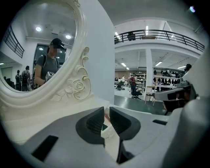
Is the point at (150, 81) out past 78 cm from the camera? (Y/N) Y
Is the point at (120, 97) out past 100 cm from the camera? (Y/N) Y
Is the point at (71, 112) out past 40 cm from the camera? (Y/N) N
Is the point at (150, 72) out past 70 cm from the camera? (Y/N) Y
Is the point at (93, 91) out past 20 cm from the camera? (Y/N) Y
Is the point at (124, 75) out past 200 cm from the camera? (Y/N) Y
